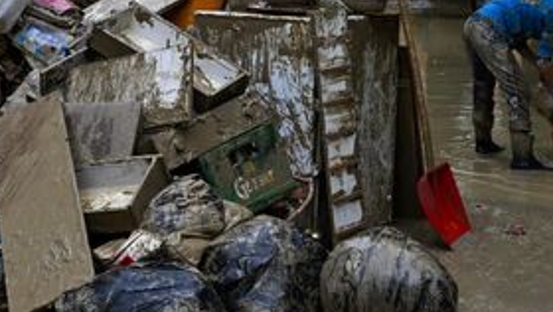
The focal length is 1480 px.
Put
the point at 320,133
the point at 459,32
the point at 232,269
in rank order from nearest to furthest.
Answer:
the point at 232,269 → the point at 320,133 → the point at 459,32

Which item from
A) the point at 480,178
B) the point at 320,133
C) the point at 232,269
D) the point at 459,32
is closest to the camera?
the point at 232,269

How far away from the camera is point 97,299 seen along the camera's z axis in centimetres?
578

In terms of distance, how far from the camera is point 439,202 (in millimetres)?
7882

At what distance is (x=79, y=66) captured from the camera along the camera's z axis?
301 inches

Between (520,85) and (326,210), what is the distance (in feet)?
7.98

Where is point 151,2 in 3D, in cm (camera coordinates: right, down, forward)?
(-71, -87, 845)

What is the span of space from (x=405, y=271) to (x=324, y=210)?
1.56 metres

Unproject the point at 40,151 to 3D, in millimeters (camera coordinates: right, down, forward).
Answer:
(-1056, -23, 6699)

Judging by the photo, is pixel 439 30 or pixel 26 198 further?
pixel 439 30

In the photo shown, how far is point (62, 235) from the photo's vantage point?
629 centimetres

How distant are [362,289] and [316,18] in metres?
1.96

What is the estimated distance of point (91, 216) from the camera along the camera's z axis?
6538 mm

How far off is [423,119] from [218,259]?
6.88 feet

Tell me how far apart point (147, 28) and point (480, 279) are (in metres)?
2.15

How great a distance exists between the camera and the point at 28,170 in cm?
667

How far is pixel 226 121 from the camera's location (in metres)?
7.19

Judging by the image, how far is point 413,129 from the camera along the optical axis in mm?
8248

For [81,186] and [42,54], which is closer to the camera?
[81,186]

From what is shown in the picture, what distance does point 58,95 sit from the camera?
7194mm

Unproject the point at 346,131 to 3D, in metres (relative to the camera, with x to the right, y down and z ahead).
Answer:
(0.36, -0.13, 7.71)

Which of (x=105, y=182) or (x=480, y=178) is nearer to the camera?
(x=105, y=182)

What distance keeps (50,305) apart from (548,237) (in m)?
3.16
